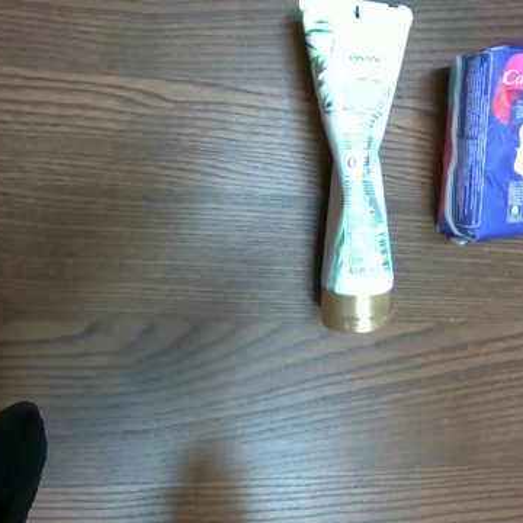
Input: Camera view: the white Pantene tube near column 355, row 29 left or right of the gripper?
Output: right
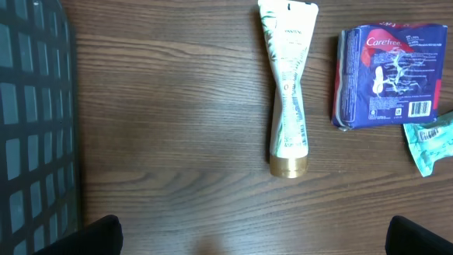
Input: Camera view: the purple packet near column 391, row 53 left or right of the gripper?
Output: right
